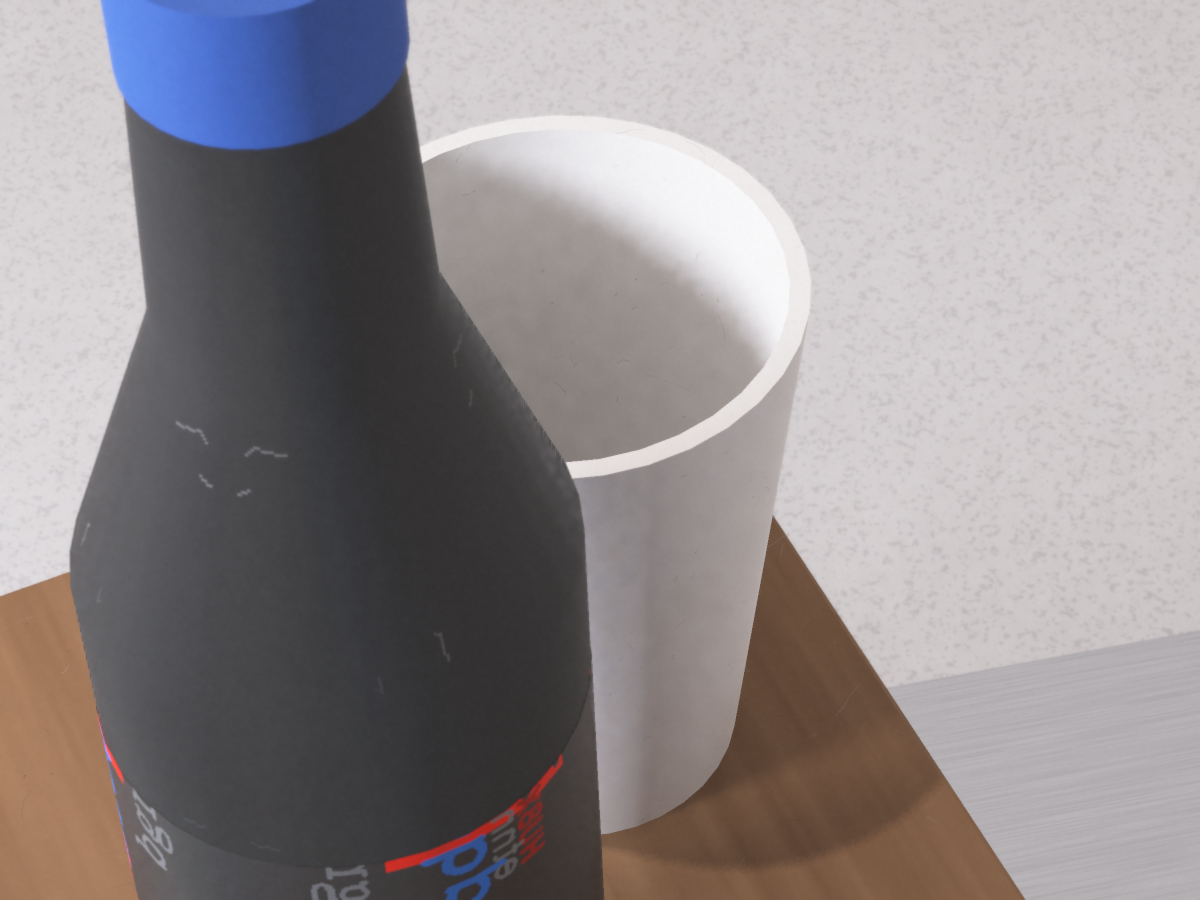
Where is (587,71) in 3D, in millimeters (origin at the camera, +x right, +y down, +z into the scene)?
(-6, -195, 1847)

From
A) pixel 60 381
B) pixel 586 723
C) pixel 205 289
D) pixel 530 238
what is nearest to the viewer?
pixel 205 289

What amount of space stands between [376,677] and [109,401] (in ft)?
4.344

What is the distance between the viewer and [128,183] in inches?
70.89

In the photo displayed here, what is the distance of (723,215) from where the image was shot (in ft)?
1.711

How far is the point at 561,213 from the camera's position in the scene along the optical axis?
1.755 feet

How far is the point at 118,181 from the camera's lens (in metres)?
1.802

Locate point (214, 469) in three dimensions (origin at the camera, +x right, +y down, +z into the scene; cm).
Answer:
(-4.1, 0.2, 38.2)

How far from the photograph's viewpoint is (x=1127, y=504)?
5.369 feet

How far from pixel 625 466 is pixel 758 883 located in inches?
3.83

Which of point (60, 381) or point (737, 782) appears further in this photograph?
point (60, 381)

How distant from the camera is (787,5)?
73.88 inches

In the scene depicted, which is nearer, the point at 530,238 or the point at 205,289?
the point at 205,289

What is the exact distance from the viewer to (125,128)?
182.8 centimetres

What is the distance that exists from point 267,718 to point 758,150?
4.672 feet

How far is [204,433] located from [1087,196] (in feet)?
4.680

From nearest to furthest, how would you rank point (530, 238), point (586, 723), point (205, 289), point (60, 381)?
point (205, 289) < point (586, 723) < point (530, 238) < point (60, 381)

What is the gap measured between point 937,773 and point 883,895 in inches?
0.99

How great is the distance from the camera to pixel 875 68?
72.49 inches

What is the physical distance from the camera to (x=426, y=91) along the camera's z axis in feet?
6.037

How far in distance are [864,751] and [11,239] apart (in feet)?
4.149

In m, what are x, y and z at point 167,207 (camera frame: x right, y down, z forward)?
(-0.044, -0.024, 0.361)

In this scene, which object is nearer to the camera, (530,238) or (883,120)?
(530,238)
